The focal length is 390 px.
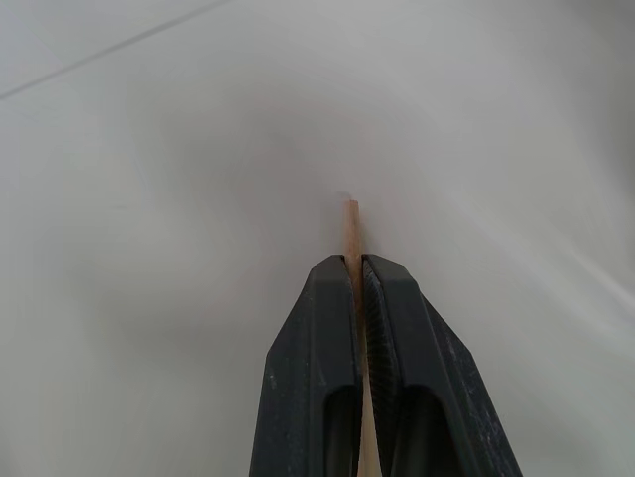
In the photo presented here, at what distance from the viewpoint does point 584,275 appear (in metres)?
0.101

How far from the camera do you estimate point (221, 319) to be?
3.69 inches

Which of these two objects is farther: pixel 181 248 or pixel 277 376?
pixel 181 248

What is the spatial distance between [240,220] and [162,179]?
0.026 meters

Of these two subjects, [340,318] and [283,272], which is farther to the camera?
[283,272]

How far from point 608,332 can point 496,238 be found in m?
0.035

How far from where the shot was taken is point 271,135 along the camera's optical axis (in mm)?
112

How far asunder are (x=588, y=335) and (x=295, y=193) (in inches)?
3.26

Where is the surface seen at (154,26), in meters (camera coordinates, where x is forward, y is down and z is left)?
(0.127, -0.070, 0.053)

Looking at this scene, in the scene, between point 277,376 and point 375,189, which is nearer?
point 277,376

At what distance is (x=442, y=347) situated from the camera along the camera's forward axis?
0.212 feet

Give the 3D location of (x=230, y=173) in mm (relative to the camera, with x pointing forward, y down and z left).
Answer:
(108, -19, 24)

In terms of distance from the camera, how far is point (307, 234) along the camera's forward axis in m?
0.102

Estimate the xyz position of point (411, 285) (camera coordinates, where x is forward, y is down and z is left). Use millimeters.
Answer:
(77, 9, -19)

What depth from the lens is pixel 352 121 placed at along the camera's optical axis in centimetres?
11.3

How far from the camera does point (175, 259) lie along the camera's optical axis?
100 millimetres

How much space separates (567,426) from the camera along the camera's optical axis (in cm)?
8.8

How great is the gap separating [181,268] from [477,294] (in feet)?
0.247

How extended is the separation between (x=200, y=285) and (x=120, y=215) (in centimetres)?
3.1

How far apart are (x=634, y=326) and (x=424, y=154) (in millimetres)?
69

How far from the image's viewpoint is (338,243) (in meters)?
0.102
